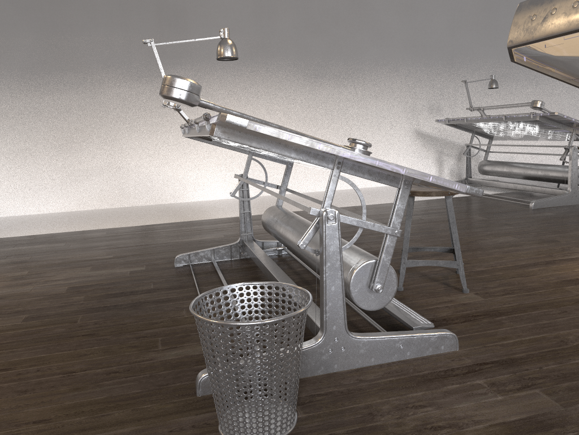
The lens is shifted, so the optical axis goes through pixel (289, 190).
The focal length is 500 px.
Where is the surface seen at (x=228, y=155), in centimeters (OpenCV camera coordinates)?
(-81, -47, 665)

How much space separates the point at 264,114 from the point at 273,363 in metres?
5.36

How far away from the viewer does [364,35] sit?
6974 mm

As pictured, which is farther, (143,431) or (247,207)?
(247,207)

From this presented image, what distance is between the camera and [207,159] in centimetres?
658

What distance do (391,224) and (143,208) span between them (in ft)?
16.0

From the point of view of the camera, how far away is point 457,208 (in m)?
5.08

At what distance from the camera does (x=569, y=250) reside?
3264 millimetres

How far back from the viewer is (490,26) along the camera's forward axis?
748cm

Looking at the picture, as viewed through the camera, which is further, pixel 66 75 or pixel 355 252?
pixel 66 75

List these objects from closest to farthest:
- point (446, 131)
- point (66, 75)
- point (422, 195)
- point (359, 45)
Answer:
point (422, 195), point (66, 75), point (359, 45), point (446, 131)

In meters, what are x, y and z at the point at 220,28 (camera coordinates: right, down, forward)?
(-0.89, -2.10, 6.45)

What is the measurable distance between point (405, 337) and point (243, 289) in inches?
25.6

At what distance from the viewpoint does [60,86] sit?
6.03 meters

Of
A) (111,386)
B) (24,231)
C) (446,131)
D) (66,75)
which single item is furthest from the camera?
(446,131)

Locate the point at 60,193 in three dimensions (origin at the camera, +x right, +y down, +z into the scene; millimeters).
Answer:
(-2811, 33, 6154)

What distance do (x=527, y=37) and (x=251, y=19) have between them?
668cm

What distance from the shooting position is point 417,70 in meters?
7.24

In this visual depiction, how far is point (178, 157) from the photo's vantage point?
648cm

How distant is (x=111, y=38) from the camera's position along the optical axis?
6.12 m

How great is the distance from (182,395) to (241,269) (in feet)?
5.00

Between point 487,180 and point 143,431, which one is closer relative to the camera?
point 143,431

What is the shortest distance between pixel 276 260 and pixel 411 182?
5.52 feet
